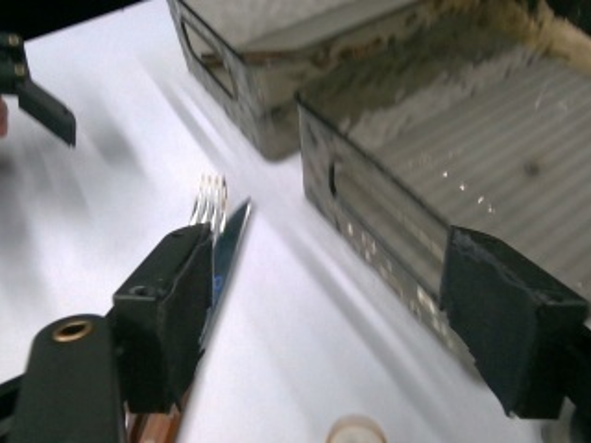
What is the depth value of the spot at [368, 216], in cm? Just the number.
20.3

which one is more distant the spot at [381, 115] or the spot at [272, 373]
spot at [381, 115]

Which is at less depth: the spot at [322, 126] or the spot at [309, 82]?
spot at [322, 126]

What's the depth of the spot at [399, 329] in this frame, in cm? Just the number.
20.3

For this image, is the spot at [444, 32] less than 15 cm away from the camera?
no

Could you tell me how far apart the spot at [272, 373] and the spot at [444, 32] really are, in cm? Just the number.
24.5

